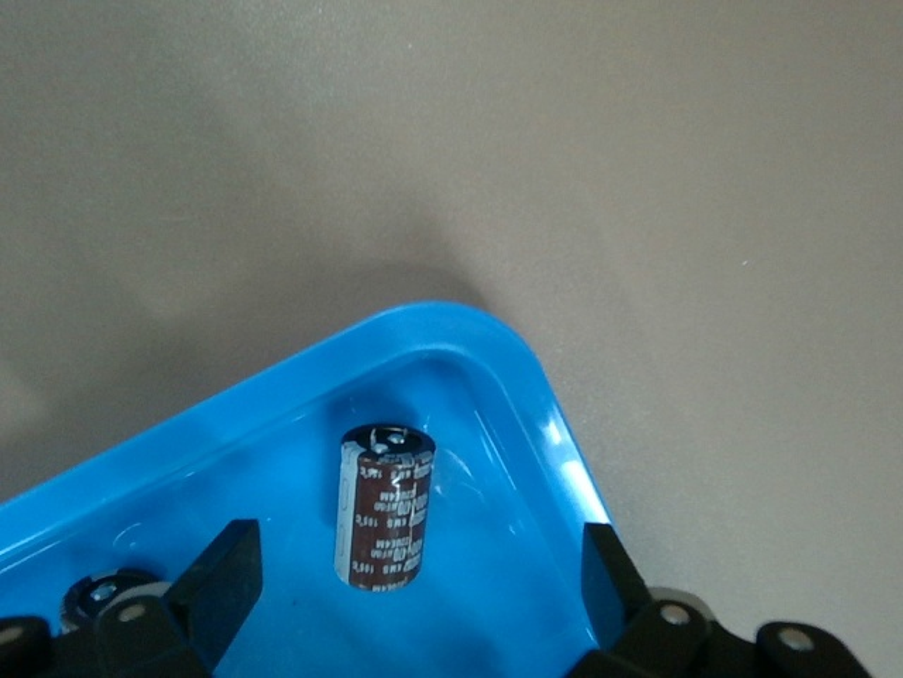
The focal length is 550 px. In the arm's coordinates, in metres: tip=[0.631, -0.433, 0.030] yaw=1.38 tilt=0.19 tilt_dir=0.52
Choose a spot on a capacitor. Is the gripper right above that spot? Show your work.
Capacitor: pixel (387, 458)
Going straight down, the gripper lands at: (420, 539)
Offset right in the picture ≈ -0.008 m
Offset up in the picture ≈ 0.028 m
Picture right, in the arm's axes = (cos(yaw), sin(yaw)) = (cos(1.38), sin(1.38)) = (0.190, 0.982)
Picture up, in the arm's axes = (-sin(yaw), cos(yaw)) = (-0.982, 0.190)
Move = offset right × picture right + offset up × picture up = -0.008 × (0.190, 0.982) + 0.028 × (-0.982, 0.190) = (-0.029, -0.003) m
Target = tip + move = (0.631, -0.433) + (-0.029, -0.003) = (0.602, -0.436) m
Distance to move = √((-0.029)² + (-0.003)²) = 0.029 m
Lined up (within 0.02 m)? 0.029 ≥ 0.02, so no
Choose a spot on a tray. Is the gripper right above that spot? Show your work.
Tray: pixel (490, 608)
Going straight down, the gripper lands at: (420, 539)
Offset right in the picture ≈ 0.027 m
Offset up in the picture ≈ -0.052 m
Picture right, in the arm's axes = (cos(yaw), sin(yaw)) = (cos(1.38), sin(1.38)) = (0.190, 0.982)
Picture up, in the arm's axes = (-sin(yaw), cos(yaw)) = (-0.982, 0.190)
Move = offset right × picture right + offset up × picture up = 0.027 × (0.190, 0.982) + (-0.052) × (-0.982, 0.190) = (0.056, 0.017) m
Target = tip + move = (0.631, -0.433) + (0.056, 0.017) = (0.687, -0.416) m
Distance to move = √(0.056² + 0.017²) = 0.059 m
Lined up (within 0.02 m)? 0.059 ≥ 0.02, so no
